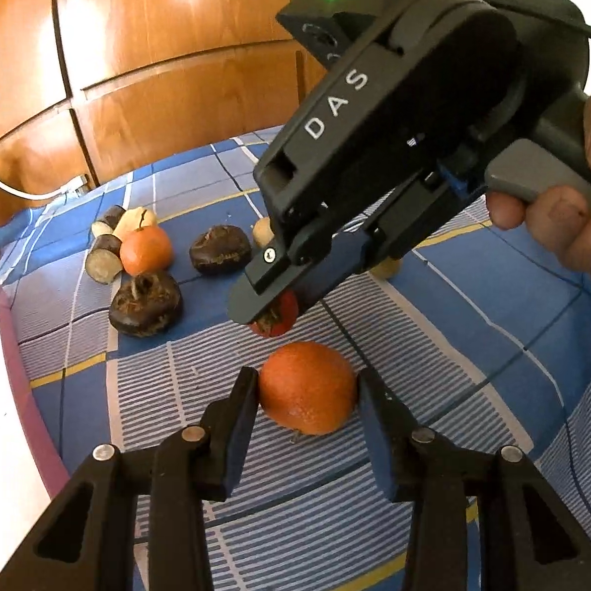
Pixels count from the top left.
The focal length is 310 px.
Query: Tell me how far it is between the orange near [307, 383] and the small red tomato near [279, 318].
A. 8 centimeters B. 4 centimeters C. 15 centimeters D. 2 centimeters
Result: B
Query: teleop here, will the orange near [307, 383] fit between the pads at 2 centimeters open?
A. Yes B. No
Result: B
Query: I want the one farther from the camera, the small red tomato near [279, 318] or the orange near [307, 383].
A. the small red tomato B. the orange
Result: A
